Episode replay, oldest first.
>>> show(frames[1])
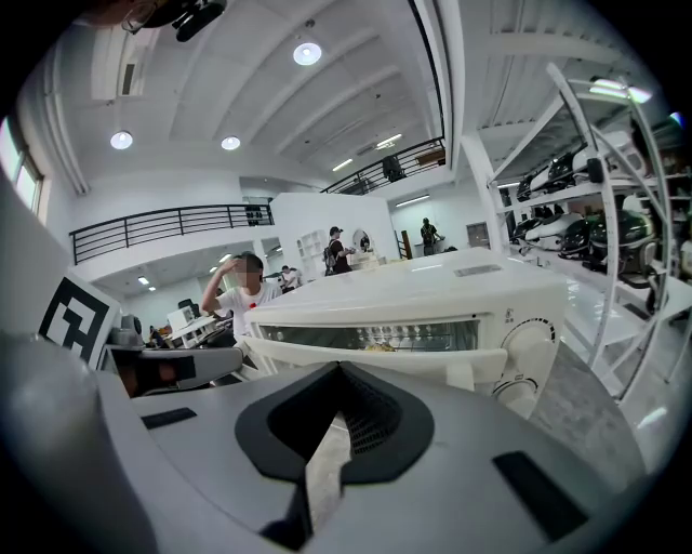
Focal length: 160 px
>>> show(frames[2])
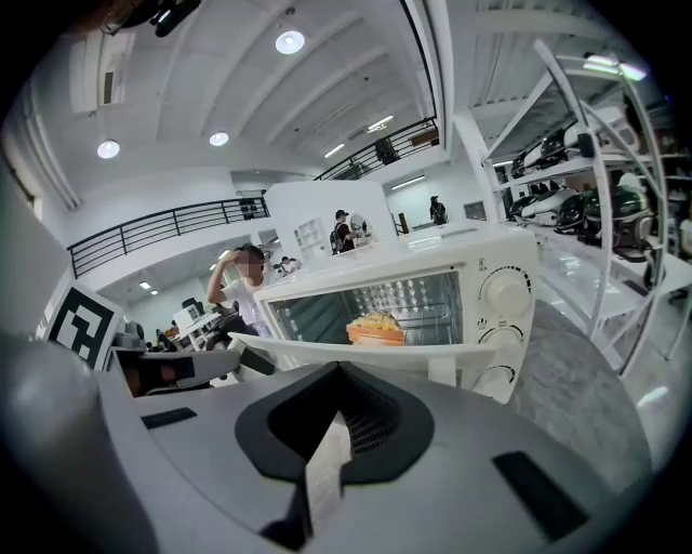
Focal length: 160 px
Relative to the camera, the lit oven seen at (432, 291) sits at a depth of 38 cm.
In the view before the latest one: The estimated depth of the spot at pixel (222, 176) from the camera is 362 cm.
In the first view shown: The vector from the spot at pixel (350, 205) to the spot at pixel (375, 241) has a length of 108 cm.
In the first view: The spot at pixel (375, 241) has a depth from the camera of 360 cm.
